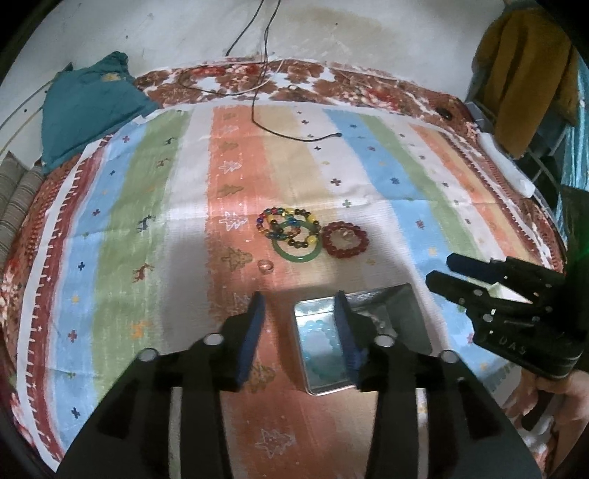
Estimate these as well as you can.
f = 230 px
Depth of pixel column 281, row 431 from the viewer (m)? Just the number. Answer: 0.178
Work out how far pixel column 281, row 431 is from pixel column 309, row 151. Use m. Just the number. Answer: 0.481
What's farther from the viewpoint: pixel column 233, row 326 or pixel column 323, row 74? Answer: pixel column 323, row 74
